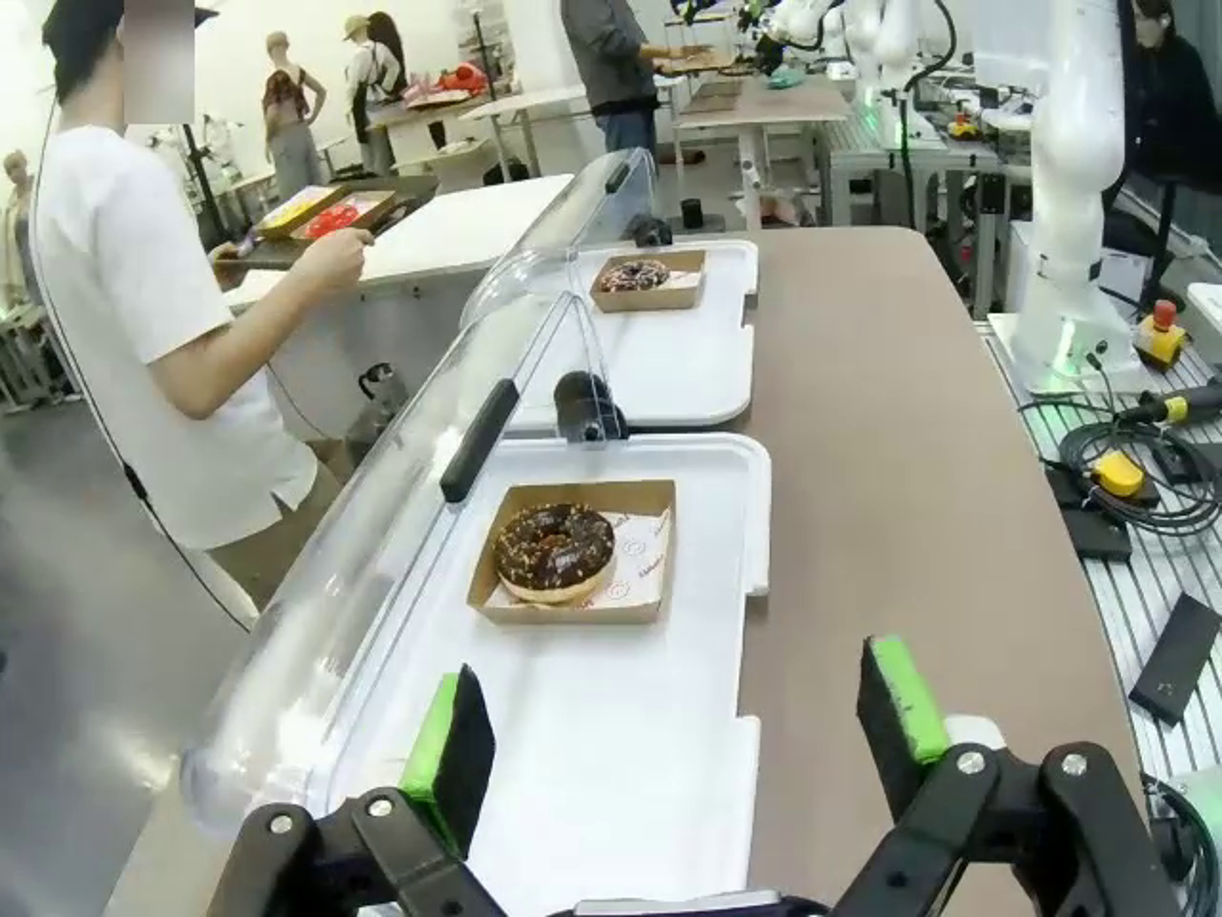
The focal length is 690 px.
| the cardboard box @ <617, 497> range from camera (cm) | 57 |
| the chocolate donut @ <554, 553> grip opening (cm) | 9 |
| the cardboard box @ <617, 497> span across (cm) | 15 |
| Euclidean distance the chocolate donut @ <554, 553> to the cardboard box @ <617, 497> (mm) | 86 |
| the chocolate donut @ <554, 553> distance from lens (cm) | 51 |
